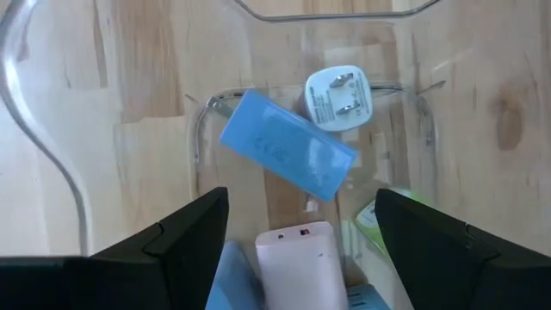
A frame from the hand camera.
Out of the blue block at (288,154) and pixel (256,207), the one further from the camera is pixel (256,207).
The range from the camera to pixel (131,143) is 6.8 inches.
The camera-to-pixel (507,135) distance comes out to 6.9 inches.
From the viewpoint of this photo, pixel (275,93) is 6.8 inches away.
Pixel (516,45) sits 6.9 inches from the camera.
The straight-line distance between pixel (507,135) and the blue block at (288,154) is 6.0 inches.
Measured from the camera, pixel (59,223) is 6.9 inches away.
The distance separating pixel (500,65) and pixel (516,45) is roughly 0.6 inches.
